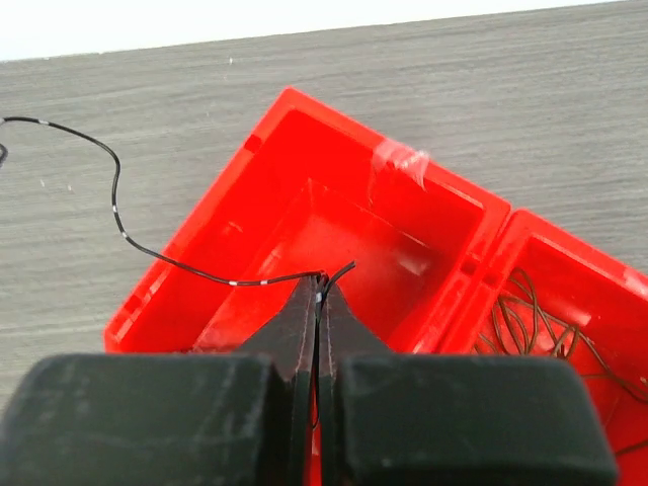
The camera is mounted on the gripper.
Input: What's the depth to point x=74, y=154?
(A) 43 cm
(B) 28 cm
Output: (B) 28 cm
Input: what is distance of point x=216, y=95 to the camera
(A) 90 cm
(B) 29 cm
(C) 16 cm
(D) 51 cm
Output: (B) 29 cm
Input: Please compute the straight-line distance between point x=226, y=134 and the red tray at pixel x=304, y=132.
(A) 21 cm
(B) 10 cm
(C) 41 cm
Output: (B) 10 cm
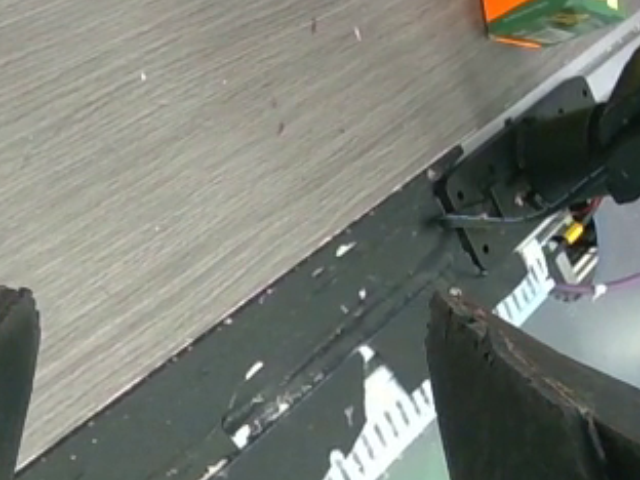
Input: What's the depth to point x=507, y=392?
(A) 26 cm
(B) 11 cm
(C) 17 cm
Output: (B) 11 cm
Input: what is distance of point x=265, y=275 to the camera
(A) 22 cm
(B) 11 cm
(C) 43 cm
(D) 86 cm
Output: (C) 43 cm
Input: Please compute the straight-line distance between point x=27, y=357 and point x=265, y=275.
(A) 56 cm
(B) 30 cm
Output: (B) 30 cm
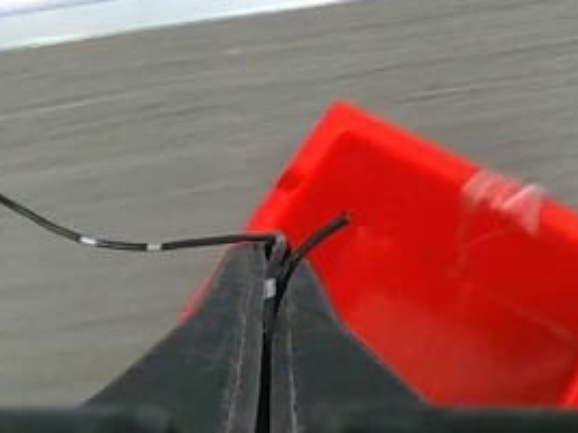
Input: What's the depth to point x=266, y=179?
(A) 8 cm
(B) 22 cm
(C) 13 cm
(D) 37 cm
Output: (D) 37 cm
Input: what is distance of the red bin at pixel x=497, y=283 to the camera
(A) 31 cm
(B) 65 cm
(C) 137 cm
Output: (A) 31 cm
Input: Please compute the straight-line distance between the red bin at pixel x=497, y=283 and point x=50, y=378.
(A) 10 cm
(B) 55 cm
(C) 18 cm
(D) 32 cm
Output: (C) 18 cm
